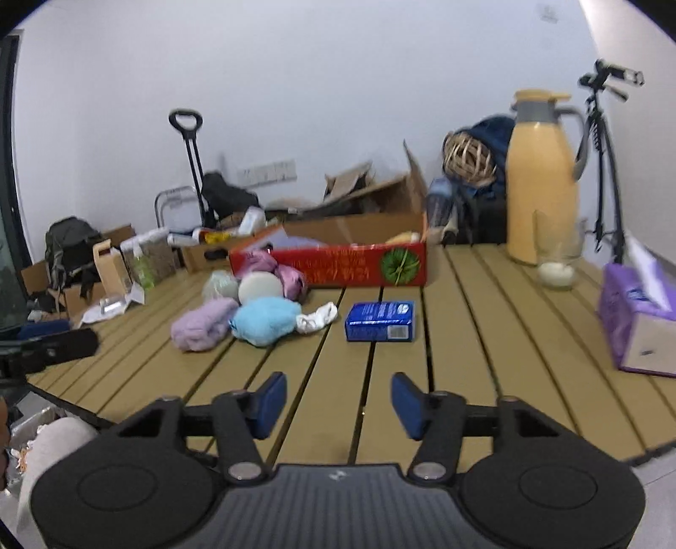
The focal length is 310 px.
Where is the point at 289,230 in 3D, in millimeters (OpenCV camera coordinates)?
(-117, -172, 706)

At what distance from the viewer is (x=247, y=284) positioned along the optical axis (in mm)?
424

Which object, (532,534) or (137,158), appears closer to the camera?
(532,534)

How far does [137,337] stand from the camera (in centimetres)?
43.6

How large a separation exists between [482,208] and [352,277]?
1.695ft

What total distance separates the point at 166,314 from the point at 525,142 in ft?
2.267

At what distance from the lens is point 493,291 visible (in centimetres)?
40.9

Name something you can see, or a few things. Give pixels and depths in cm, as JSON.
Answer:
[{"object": "pink crumpled cloth", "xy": [292, 280], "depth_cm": 44.1}, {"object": "small white sock", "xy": [317, 318], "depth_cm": 38.5}, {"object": "red shallow cardboard box", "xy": [359, 264], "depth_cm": 46.4}, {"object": "slatted tan wooden table", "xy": [444, 338], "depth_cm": 32.8}, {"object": "blue rectangular packet", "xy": [379, 321], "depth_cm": 33.0}]

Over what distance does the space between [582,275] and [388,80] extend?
0.982m

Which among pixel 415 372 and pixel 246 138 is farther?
pixel 246 138

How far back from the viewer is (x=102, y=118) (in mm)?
1128

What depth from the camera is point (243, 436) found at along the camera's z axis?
7.0cm

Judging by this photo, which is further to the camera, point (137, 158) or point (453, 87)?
point (137, 158)

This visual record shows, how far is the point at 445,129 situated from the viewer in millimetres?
989

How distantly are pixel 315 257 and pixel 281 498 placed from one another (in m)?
0.441

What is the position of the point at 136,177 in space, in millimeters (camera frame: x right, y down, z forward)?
(-1048, -661, 1272)

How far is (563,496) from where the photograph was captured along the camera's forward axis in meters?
0.040

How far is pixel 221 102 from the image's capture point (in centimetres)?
107.4
